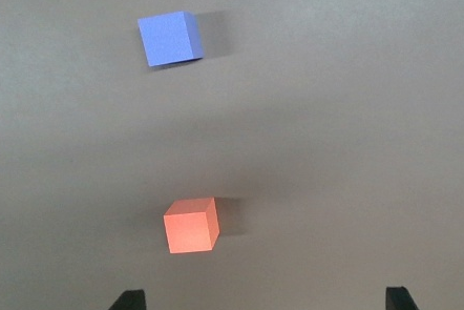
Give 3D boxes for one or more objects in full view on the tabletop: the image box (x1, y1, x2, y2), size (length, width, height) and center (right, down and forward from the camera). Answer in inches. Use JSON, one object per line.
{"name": "blue cube", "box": [138, 12, 204, 66], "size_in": [2.6, 2.4, 2.4], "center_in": [-2.9, -6.1, 21.9]}
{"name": "orange cube", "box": [164, 198, 219, 253], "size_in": [2.8, 2.6, 2.3], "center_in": [-2.1, 3.9, 24.6]}

